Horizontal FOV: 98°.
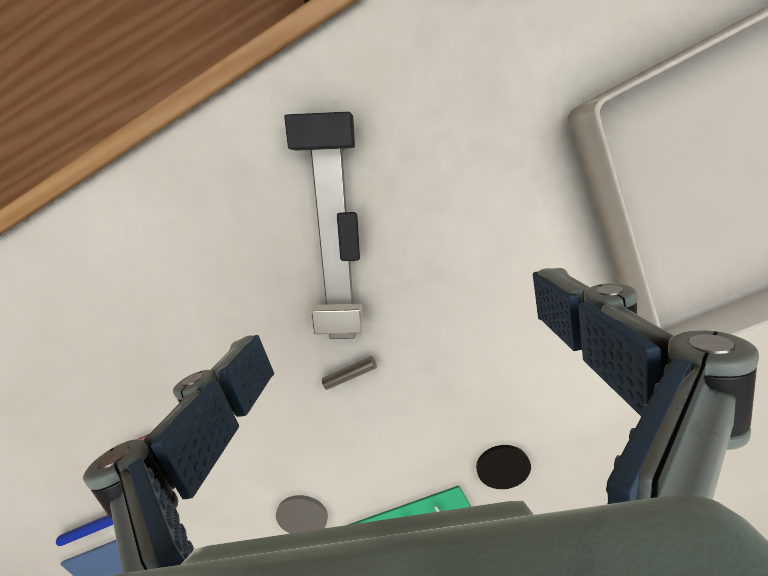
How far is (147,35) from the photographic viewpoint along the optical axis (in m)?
0.937

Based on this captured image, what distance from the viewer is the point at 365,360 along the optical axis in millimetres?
390

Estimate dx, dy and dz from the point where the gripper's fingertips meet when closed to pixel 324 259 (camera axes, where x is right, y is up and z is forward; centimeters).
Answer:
(-6.8, 4.9, 18.5)

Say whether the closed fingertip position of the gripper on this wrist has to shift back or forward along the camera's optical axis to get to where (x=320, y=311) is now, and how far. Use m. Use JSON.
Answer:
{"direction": "forward", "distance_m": 0.180}

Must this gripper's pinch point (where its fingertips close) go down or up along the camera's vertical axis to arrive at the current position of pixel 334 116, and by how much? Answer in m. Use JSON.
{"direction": "up", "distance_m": 0.165}

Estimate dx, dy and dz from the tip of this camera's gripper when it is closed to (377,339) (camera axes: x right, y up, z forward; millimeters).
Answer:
(-13, -41, 223)

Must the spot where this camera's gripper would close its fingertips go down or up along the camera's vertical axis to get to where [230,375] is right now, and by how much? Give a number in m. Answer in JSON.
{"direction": "down", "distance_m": 0.018}

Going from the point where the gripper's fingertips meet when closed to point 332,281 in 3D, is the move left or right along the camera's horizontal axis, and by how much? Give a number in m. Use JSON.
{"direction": "left", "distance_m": 0.061}

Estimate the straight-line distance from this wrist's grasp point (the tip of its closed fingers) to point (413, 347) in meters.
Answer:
0.233

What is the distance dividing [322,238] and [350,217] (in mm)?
44

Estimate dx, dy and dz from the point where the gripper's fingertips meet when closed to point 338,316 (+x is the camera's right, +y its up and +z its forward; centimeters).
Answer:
(-5.3, -1.0, 18.1)

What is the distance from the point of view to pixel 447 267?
36.2 cm

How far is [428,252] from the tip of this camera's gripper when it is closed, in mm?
201

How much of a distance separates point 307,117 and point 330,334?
0.723 feet

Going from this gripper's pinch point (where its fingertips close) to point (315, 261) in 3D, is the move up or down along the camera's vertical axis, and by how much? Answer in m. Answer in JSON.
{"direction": "up", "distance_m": 0.048}

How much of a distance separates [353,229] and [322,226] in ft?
0.127

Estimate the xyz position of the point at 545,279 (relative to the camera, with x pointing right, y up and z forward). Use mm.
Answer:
(70, 4, 146)

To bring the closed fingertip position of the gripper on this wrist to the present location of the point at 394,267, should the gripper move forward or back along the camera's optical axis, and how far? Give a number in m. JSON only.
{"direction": "forward", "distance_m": 0.195}

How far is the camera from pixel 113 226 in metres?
0.357

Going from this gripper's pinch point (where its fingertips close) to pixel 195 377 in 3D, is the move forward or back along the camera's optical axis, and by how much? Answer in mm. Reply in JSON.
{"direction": "back", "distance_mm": 29}
